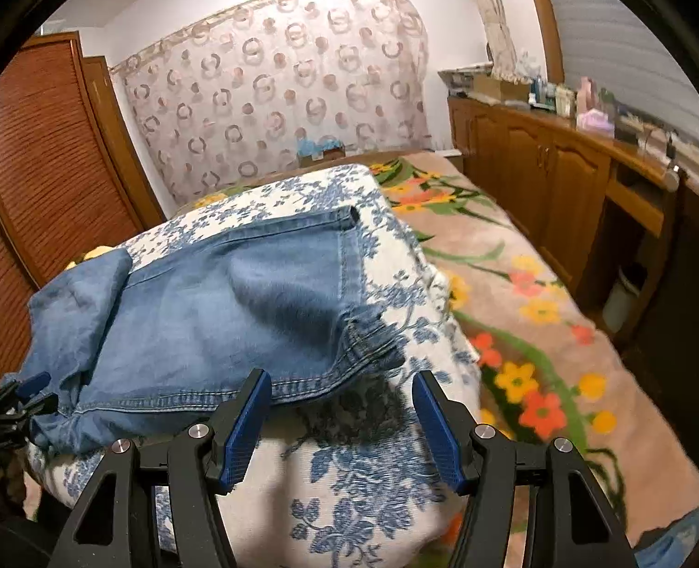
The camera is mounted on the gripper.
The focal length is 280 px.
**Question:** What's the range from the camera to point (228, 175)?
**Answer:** 195.8 centimeters

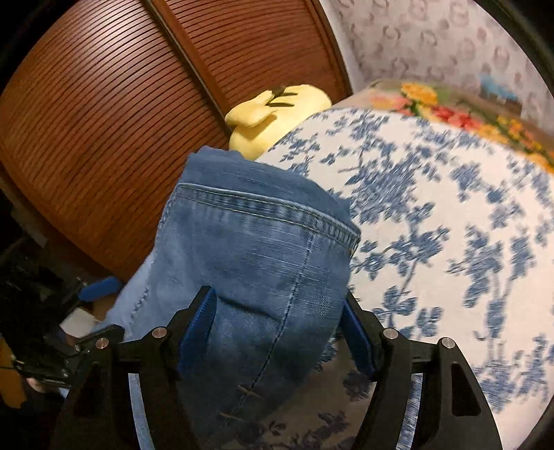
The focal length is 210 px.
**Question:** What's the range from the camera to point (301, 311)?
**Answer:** 9.9 centimeters

